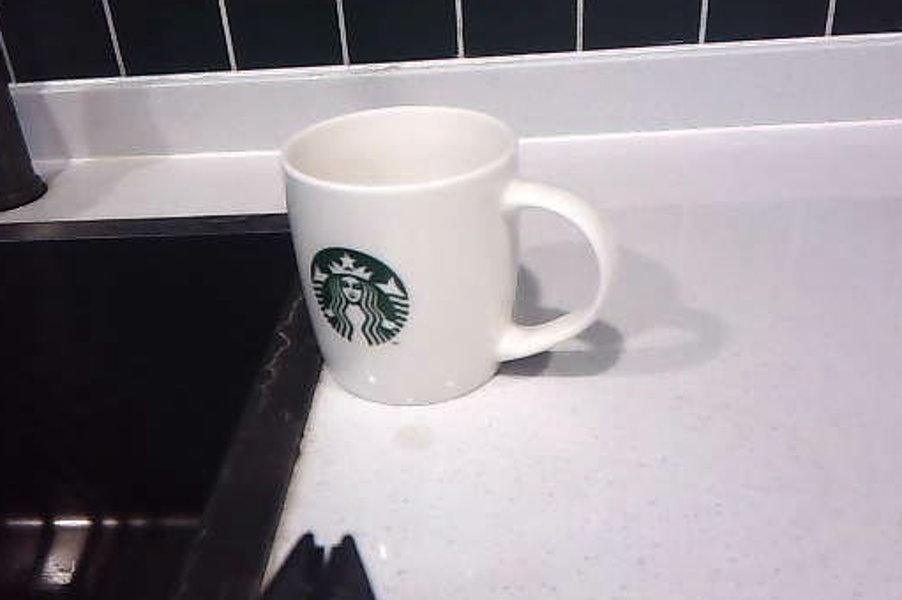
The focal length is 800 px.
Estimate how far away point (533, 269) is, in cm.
38.9
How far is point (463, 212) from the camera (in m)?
0.266
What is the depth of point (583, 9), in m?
0.523
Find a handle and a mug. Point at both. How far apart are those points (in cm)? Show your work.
Handle: at (519, 341), depth ≈ 29.9 cm
Mug: at (406, 196), depth ≈ 25.9 cm
Offset across the image ≈ 6.6 cm
Depth offset = 29.9 - 25.9 = 4.0 cm
Distance = √(offset across the image² + depth offset²) = √(6.6² + 4.0²) = 7.7 cm
